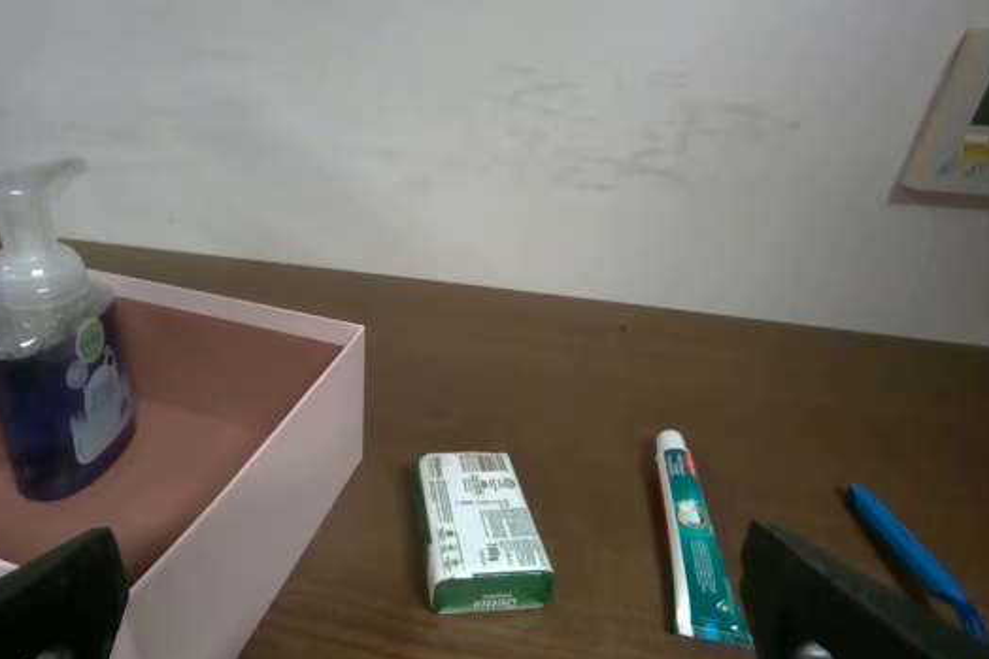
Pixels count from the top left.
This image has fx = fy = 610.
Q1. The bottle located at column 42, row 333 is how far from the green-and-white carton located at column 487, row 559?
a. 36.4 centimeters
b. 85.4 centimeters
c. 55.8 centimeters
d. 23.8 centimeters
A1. d.

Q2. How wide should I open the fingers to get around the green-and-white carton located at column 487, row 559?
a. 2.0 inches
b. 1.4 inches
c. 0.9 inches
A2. a.

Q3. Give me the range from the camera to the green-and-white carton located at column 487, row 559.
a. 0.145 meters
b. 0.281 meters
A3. b.

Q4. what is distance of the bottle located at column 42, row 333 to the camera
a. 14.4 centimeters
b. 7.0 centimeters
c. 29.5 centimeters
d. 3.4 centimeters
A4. c.

